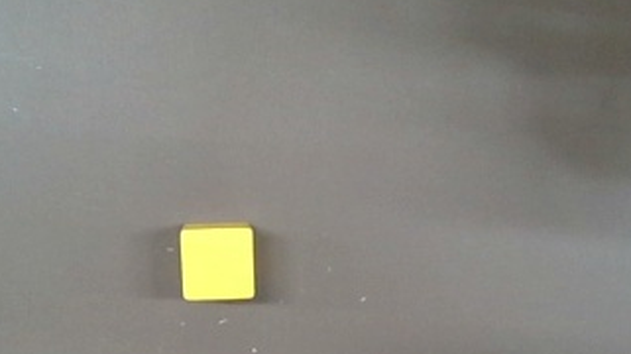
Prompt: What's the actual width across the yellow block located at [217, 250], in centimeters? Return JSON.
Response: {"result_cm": 5.0}

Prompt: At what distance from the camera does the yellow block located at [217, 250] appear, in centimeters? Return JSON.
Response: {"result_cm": 52.9}

